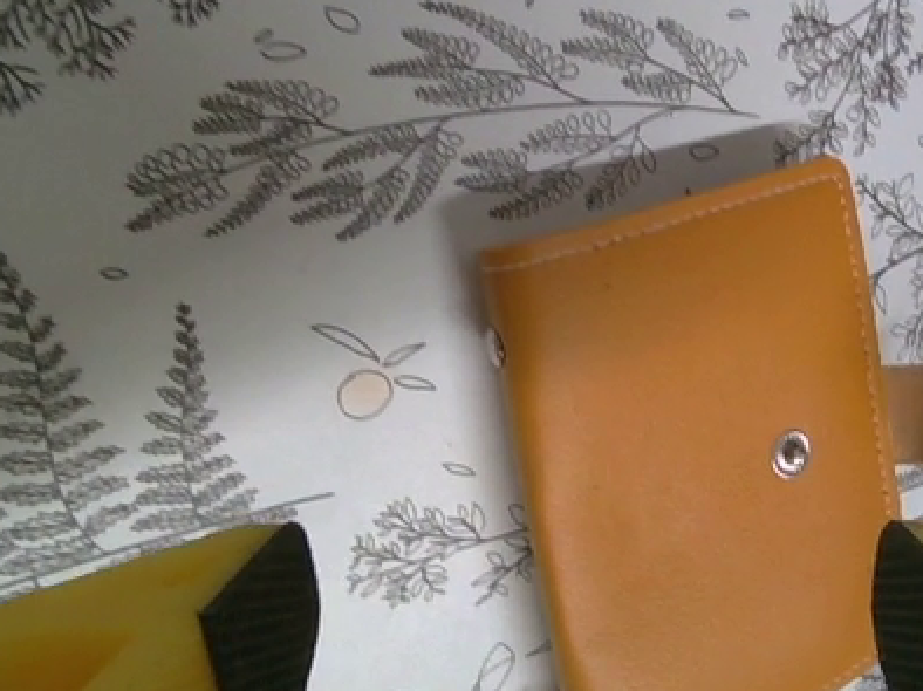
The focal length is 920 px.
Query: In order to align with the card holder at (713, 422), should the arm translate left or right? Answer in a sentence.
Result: Measured against the claw, the card holder at (713, 422) lies right.
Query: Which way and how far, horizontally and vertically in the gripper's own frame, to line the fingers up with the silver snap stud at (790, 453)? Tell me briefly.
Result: It's 0.038 m to the right and 0.039 m down.
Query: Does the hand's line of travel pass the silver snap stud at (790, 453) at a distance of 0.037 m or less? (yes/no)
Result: no
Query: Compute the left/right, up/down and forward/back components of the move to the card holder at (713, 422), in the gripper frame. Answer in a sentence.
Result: Move the gripper 0.022 m to the right, 0.029 m down and 0.061 m forward.
